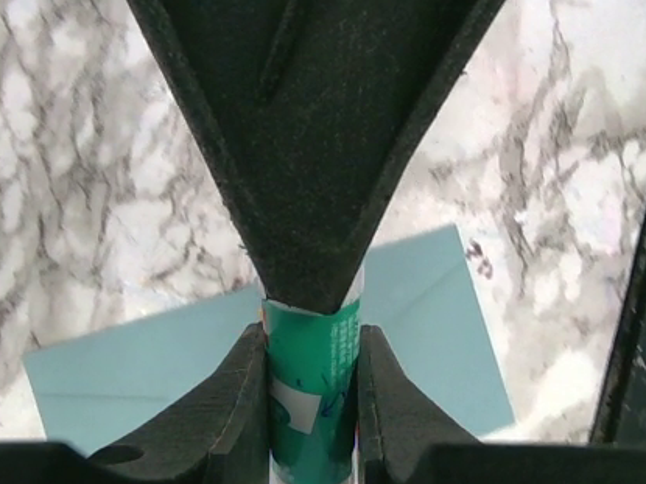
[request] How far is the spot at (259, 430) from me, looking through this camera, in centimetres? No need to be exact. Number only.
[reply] 8
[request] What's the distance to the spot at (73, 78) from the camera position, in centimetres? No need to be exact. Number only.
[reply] 30
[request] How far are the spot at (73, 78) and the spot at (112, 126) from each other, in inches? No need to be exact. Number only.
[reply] 1
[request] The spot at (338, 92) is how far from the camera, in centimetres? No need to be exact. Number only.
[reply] 9
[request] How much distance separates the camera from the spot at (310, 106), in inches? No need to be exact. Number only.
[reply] 3
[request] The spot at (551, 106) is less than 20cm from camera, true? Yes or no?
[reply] No
